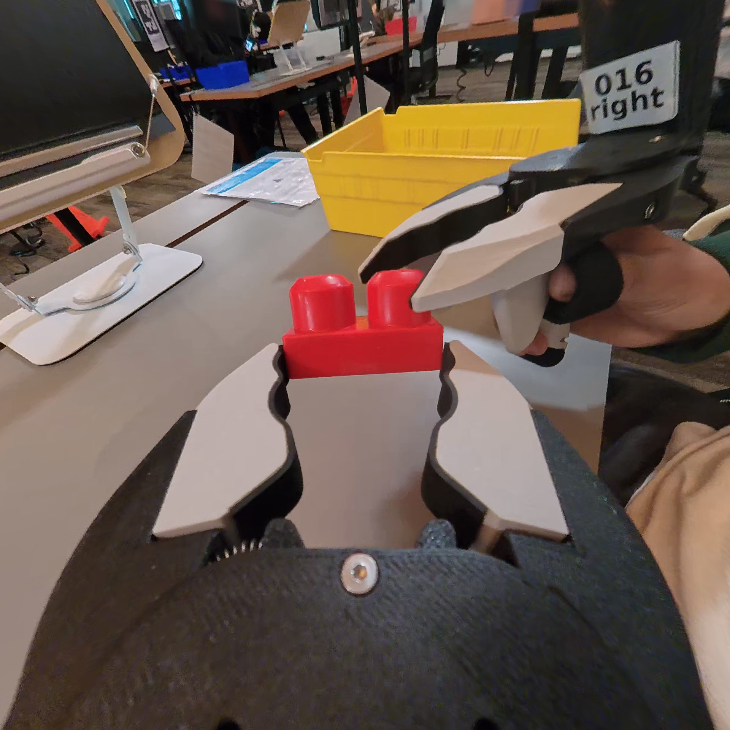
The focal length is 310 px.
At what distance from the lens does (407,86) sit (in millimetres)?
1357

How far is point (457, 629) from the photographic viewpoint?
0.044 m

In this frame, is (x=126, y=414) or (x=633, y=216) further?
(x=126, y=414)

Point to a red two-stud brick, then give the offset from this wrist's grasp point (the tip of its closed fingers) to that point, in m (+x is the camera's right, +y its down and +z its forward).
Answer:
(324, 304), offset (-0.014, -0.014, -0.027)

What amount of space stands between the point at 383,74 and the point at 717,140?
2.894 m

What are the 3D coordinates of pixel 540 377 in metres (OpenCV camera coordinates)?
(0.139, 0.010, 0.242)

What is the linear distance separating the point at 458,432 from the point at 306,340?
0.222 ft

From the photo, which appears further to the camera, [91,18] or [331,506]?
[91,18]

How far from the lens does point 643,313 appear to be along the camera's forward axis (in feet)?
0.530

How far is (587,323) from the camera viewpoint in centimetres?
19.0

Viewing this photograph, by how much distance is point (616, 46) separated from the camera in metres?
0.134

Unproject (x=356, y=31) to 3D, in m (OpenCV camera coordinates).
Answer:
(-0.026, -1.059, 0.972)

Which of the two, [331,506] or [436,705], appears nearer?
[436,705]

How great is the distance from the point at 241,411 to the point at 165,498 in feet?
0.093

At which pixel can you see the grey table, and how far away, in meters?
(118, 395), 0.284 meters

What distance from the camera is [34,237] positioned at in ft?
8.493

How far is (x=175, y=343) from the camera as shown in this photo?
0.324m

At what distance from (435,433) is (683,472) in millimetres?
227

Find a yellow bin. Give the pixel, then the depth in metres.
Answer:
(434, 178), 0.323 metres

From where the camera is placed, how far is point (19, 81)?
257 mm
